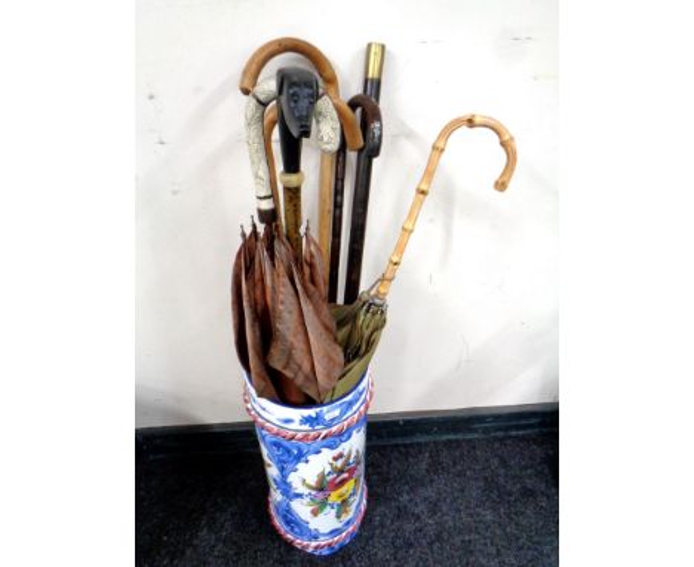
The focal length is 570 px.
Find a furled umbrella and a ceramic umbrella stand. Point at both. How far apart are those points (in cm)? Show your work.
Furled umbrella: pixel (374, 299), depth ≈ 129.1 cm
Ceramic umbrella stand: pixel (315, 466), depth ≈ 131.2 cm
Gap across the image ≈ 40.7 cm
Depth gap = 131.2 - 129.1 = 2.1 cm
Total distance = √(gap across the image² + depth gap²) = √(40.7² + 2.1²) = 40.8 cm
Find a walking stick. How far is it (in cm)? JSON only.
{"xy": [362, 180], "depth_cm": 123.2}
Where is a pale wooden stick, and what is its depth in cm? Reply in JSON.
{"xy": [337, 103], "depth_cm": 101.9}
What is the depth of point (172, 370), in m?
1.600
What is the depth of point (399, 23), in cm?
116.6
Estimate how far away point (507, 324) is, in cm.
162.6
